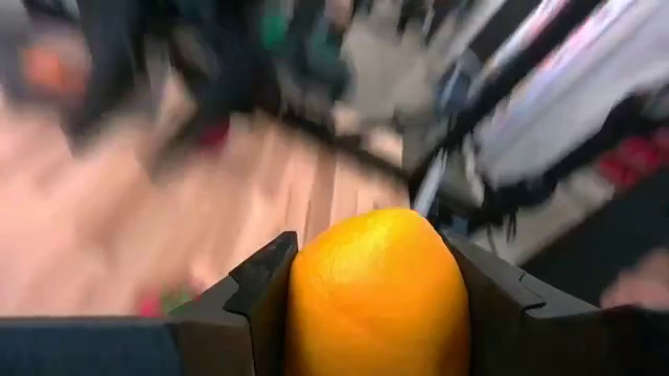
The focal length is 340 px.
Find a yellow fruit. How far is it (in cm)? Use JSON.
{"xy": [377, 323], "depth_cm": 7.0}
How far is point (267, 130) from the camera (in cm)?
66.3
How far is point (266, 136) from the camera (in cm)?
64.8
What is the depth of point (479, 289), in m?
0.08
